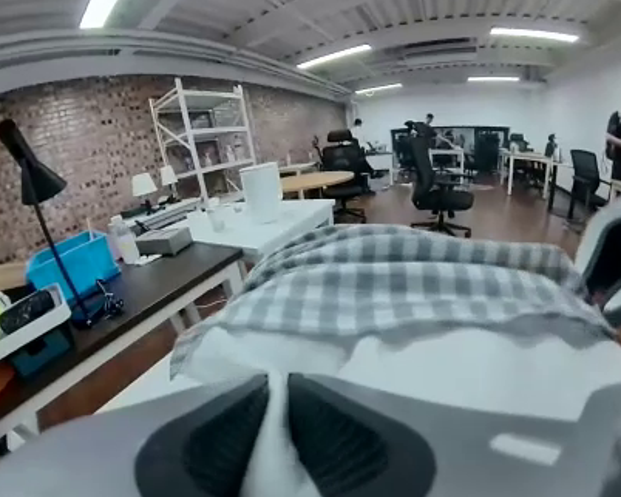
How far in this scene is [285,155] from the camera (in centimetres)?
448.9

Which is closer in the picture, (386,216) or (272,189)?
(272,189)

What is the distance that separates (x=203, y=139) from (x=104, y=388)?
2.979 metres

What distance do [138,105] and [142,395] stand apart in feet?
10.222

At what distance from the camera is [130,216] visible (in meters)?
1.802

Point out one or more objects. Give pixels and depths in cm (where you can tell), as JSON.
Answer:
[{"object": "black lamp", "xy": [33, 181]}, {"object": "blue bin", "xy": [74, 264], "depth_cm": 51.6}]

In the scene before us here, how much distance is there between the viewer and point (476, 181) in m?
4.944

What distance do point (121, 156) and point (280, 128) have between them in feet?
10.046

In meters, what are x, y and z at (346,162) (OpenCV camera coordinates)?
(0.589, -1.347, 3.628)

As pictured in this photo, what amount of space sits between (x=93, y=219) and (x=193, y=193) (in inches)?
50.55

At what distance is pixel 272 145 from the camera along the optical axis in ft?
13.600

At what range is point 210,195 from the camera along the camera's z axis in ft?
9.890

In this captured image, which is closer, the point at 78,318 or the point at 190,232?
the point at 78,318

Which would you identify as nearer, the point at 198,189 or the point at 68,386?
the point at 68,386

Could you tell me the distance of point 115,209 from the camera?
1962 mm

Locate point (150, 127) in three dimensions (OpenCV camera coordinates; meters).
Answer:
(-1.823, -1.478, 2.201)

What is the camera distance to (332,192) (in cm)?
306.5

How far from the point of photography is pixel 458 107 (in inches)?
194.38
